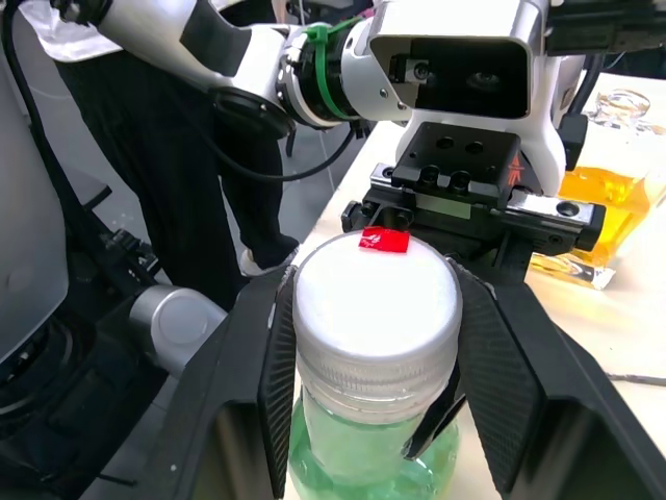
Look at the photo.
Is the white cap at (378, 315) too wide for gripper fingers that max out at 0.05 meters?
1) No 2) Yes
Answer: 1) No
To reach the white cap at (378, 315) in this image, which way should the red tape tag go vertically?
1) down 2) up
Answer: 1) down
